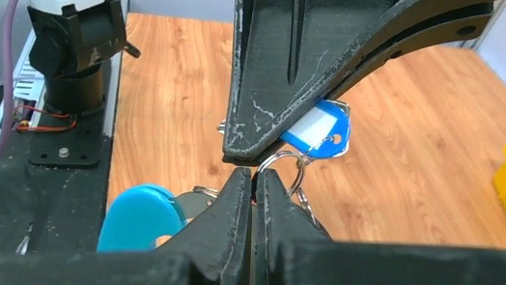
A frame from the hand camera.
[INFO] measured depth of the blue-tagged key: 16cm
